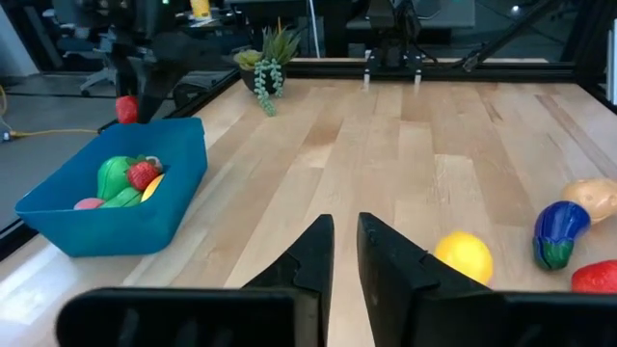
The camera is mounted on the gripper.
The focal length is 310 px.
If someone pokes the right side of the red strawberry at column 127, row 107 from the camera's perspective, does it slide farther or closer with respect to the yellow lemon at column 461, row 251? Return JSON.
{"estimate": "farther"}

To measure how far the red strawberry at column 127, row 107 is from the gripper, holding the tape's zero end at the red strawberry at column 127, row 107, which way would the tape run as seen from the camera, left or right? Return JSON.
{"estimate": "right"}

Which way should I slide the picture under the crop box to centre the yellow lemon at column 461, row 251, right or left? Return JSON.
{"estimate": "left"}

